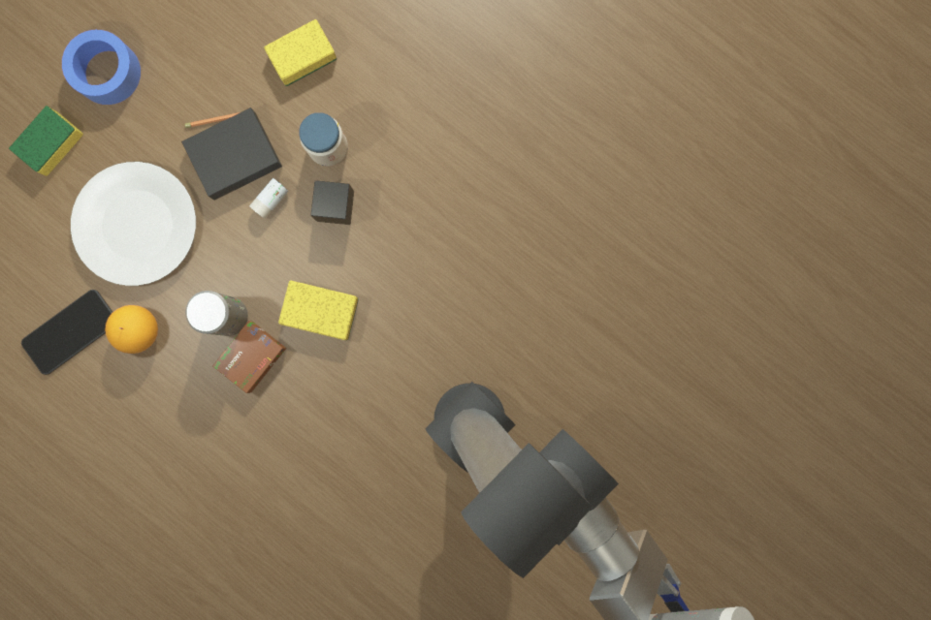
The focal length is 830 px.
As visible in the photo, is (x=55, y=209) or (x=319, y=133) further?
(x=55, y=209)

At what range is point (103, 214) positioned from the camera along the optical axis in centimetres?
138.1

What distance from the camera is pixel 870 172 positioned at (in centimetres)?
139.4

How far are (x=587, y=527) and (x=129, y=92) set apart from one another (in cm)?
104.1

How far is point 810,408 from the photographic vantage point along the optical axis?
4.491 feet

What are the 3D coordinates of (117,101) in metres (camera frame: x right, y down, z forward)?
(-0.586, -0.352, 1.391)

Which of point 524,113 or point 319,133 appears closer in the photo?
point 319,133

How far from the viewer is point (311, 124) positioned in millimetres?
1301

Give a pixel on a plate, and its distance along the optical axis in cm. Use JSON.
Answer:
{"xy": [133, 223], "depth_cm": 138.1}

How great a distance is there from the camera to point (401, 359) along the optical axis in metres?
1.372

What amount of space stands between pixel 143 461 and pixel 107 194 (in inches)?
17.69

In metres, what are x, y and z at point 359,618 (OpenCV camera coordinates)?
(-0.173, 0.504, 1.346)

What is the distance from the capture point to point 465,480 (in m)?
1.360

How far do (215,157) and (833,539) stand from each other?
3.915 ft

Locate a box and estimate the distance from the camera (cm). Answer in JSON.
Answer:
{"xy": [249, 356], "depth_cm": 134.1}

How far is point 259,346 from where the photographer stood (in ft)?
4.402

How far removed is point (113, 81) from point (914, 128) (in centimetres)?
133.9

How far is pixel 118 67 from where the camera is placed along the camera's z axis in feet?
4.438
